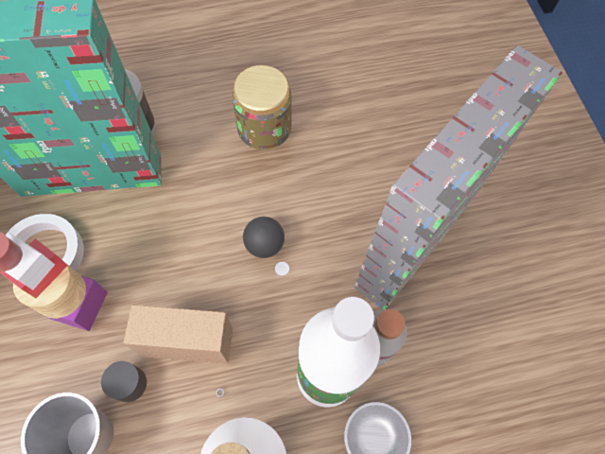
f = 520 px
Which is farther out, the cylinder at (124, 381) or the block at (29, 265)? Answer: The cylinder
Which is farther out, pixel (75, 177) or pixel (150, 453)? Answer: Pixel (75, 177)
Which is farther out, pixel (518, 98) or the cup at (66, 427)? Answer: The cup at (66, 427)
Which is farther out, the jar at (262, 107) or pixel (488, 119)? Answer: The jar at (262, 107)
What's the range from the camera to pixel (230, 155)? A rough figure will do. Spell it out. Answer: Seven hundred eighty-eight millimetres
